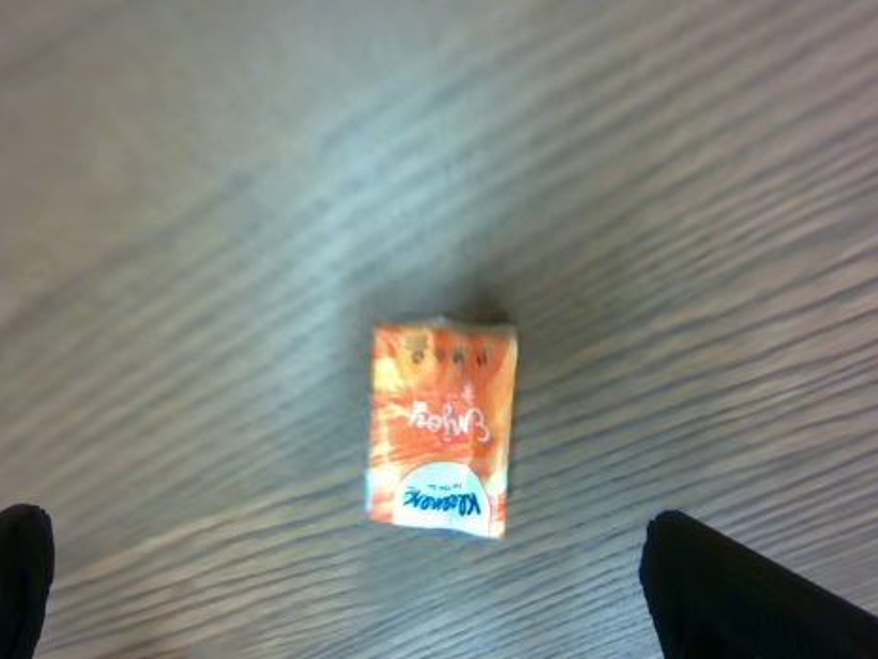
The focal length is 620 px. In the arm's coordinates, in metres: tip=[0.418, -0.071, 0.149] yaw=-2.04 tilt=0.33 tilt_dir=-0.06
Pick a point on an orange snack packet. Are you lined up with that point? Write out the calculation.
Orange snack packet: at (443, 368)
Going straight down, the gripper lands at: (402, 371)
Gap right in the image ~ 0.015 m
Gap up in the image ~ 0.002 m
Image right, in the arm's axes = (cos(yaw), sin(yaw)) = (cos(-2.04), sin(-2.04)) = (-0.452, -0.892)
Image up, in the arm's axes = (-sin(yaw), cos(yaw)) = (0.892, -0.452)
Move = gap right * image right + gap up * image up = 0.015 * (-0.452, -0.892) + 0.002 * (0.892, -0.452) = (-0.005, -0.014) m
New position = tip + move = (0.418, -0.071) + (-0.005, -0.014) = (0.413, -0.085) m
Distance to move = sqrt((-0.005)**2 + (-0.014)**2) = 0.015 m
Lined up (within 0.02 m)? 0.015 < 0.02, so yes
